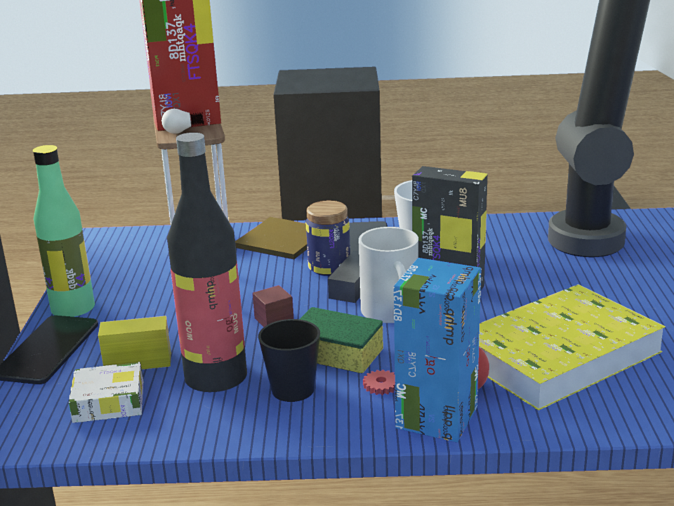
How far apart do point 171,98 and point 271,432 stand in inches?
17.58

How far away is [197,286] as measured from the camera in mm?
1060

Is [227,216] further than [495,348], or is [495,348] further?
[227,216]

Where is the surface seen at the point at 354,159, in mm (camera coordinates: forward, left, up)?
(2707, -49, 266)

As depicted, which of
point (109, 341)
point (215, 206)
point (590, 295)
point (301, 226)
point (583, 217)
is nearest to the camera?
point (215, 206)

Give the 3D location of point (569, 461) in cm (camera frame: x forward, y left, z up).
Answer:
(100.3, -24.5, -21.9)

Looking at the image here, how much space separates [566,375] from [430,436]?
0.176m

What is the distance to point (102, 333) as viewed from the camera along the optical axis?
1.149 meters

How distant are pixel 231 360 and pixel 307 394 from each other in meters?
0.098

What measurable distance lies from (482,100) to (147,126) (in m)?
1.813

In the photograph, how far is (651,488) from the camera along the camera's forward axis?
2.261 metres

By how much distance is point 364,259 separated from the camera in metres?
1.234

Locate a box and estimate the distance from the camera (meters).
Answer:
(451, 216), 1.269 meters

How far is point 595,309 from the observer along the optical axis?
1.191 metres

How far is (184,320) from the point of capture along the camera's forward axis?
3.569 ft

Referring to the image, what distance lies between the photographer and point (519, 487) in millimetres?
2284

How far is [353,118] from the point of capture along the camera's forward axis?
2.656m

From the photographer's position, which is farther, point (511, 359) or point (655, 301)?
point (655, 301)

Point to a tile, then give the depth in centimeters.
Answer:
(276, 238), 148.9 centimeters
